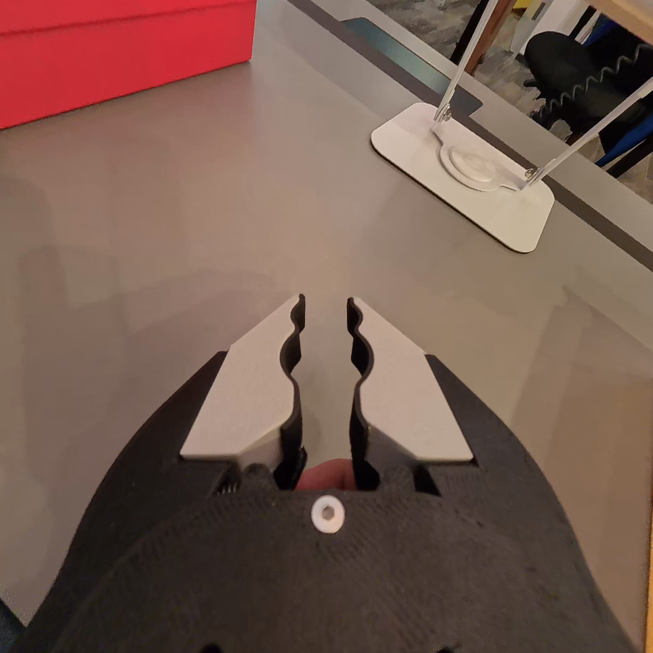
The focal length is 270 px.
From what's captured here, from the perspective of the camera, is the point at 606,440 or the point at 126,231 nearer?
the point at 126,231

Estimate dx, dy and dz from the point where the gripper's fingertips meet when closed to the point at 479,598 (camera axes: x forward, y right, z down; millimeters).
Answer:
(-112, 22, 55)

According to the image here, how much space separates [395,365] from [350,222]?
198 mm

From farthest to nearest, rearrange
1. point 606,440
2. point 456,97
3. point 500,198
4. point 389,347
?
point 456,97
point 500,198
point 606,440
point 389,347

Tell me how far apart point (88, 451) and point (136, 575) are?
13.4 cm

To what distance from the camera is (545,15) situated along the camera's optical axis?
2.457m

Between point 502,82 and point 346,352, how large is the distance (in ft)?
11.322

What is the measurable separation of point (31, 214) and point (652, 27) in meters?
0.432

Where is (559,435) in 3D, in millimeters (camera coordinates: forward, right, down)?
(214, 182, 85)

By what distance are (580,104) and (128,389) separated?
1.741m

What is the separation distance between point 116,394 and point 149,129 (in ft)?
0.752

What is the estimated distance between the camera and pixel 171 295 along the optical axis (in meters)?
0.182

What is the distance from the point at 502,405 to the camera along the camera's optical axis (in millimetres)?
213

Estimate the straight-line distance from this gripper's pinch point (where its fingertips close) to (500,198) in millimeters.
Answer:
305

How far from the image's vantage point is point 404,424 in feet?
0.231

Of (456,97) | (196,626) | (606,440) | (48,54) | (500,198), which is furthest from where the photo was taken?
(456,97)

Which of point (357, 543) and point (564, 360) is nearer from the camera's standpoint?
point (357, 543)

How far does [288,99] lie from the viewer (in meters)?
0.309

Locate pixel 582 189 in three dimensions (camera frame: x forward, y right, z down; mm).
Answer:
(403, 376, -202)

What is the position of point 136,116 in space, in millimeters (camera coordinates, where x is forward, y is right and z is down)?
(240, -167, -184)

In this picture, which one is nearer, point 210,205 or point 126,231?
point 126,231

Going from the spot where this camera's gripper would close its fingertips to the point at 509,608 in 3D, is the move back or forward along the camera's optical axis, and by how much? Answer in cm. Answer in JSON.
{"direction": "back", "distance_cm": 11.3}

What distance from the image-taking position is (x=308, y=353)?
19.0 centimetres

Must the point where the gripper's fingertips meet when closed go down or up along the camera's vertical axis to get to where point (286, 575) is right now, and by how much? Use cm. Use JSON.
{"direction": "down", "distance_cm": 5.3}

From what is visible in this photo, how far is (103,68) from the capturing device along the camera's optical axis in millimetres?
212

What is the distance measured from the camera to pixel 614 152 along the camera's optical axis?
1.364m

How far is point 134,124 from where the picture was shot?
0.772 feet
